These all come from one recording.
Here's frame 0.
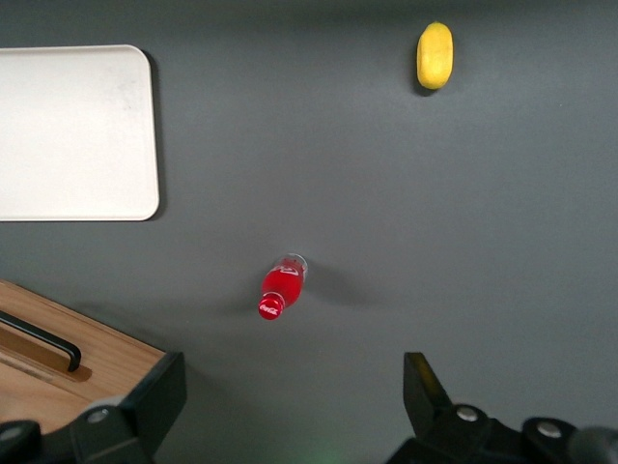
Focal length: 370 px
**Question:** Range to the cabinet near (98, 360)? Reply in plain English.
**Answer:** That's 57.2 cm.

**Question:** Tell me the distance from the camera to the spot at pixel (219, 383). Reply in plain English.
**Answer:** The spot at pixel (219, 383) sits about 64.5 cm away.

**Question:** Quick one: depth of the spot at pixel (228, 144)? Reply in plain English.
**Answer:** Approximately 58.9 cm.

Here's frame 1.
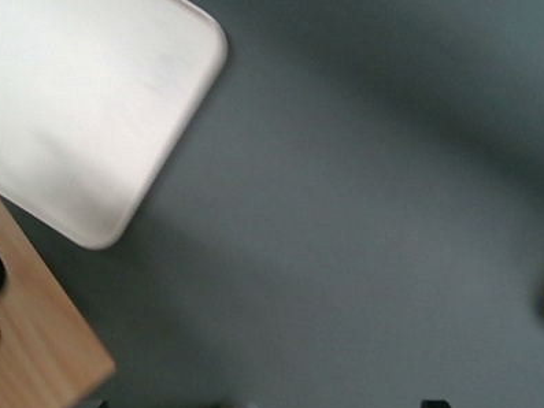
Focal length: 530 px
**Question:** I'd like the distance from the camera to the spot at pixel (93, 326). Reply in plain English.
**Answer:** The camera is 57.1 cm from the spot at pixel (93, 326).

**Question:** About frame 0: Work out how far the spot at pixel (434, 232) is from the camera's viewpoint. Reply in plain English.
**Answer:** The depth is 59.1 cm.

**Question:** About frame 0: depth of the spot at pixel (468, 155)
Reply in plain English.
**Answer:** Depth: 57.2 cm.

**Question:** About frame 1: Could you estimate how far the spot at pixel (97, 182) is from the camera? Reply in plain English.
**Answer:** Depth: 56.1 cm.

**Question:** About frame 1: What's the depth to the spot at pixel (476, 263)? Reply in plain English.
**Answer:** Looks like 52.7 cm.

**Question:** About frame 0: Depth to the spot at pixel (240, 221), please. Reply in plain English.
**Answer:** About 60.5 cm.

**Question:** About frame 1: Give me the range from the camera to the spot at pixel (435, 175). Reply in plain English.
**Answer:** Its depth is about 52.6 cm.

